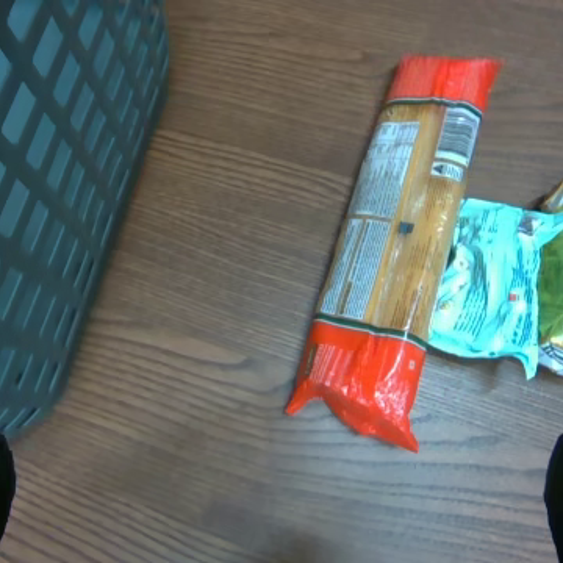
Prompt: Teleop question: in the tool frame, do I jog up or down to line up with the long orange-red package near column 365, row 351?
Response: Down.

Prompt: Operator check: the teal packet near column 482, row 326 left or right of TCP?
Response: Right.

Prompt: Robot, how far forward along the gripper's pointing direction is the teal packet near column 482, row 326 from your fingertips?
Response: About 219 mm.

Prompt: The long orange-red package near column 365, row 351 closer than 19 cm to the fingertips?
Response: No.

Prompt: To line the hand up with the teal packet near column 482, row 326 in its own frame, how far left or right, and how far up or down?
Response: Right by 140 mm / down by 102 mm.

